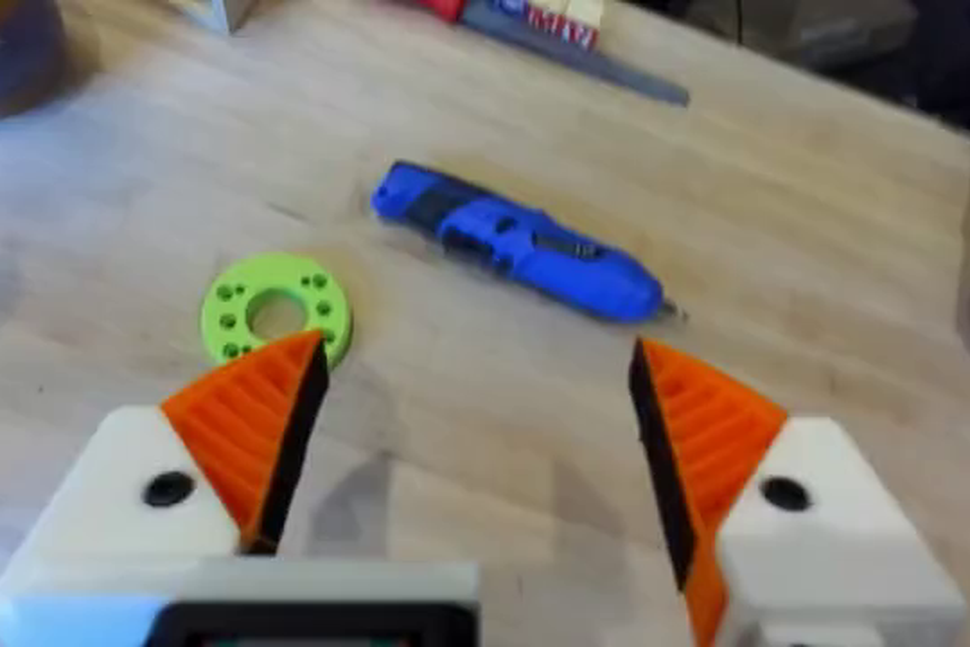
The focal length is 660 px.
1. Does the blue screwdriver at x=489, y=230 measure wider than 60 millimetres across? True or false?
False
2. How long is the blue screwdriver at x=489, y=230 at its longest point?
230 millimetres
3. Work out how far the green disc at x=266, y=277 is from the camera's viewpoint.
412 millimetres
